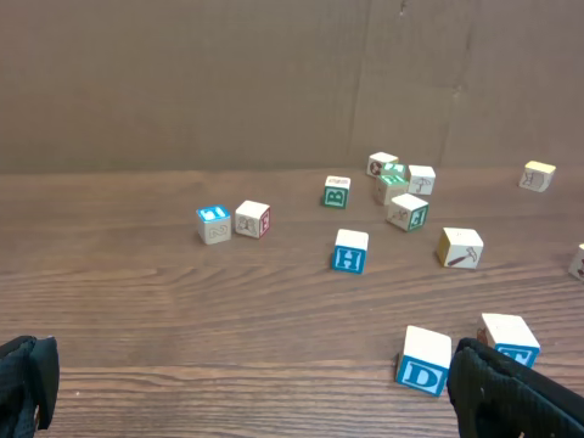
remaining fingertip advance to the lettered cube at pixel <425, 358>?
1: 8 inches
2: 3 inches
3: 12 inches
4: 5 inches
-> 4
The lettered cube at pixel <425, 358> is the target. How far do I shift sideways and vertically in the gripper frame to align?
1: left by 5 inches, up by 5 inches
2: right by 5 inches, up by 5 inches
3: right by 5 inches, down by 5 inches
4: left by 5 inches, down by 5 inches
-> 3
